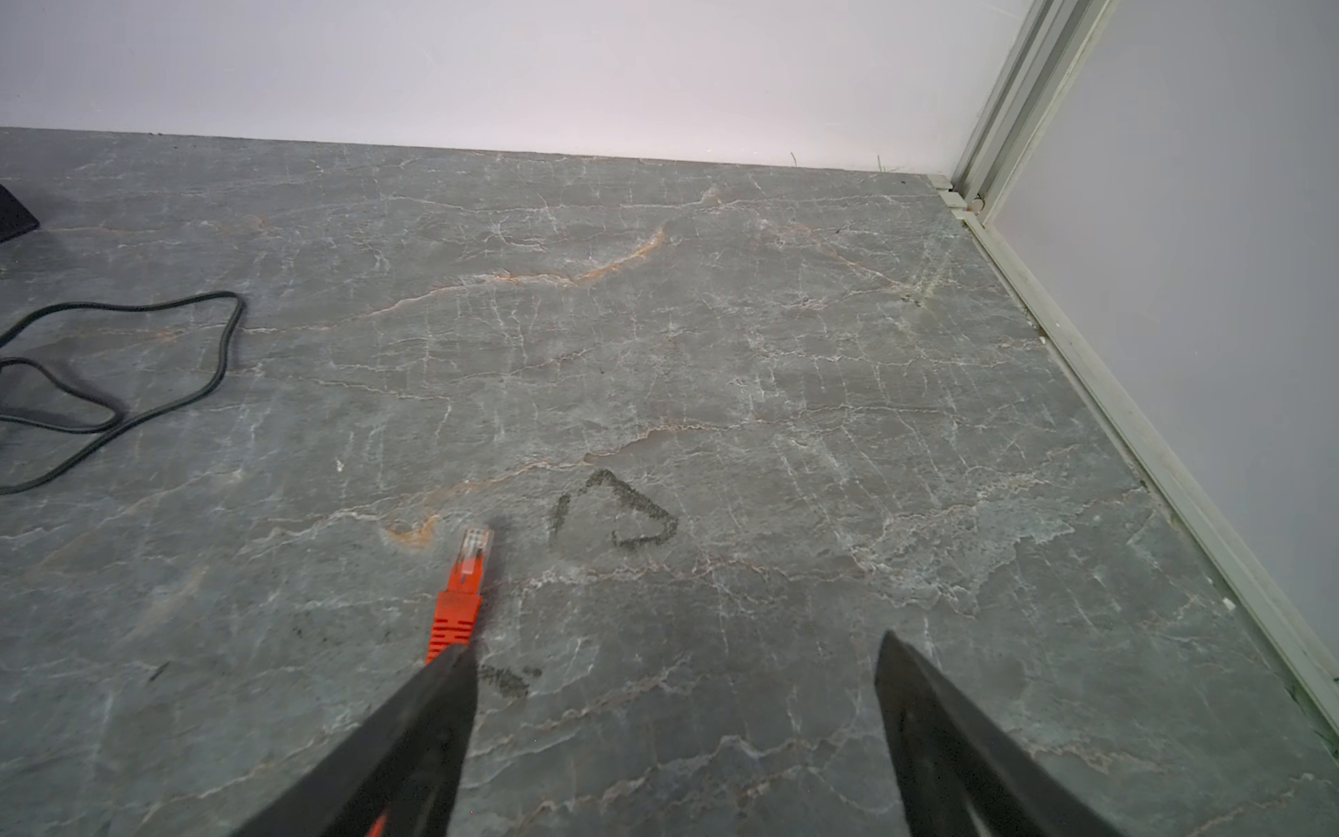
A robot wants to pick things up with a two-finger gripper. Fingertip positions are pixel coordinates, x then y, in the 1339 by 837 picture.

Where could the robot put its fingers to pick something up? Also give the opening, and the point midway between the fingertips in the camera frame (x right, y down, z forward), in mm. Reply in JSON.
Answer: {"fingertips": [[414, 589], [519, 580]], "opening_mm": 35, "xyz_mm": [-73, 60, 164]}

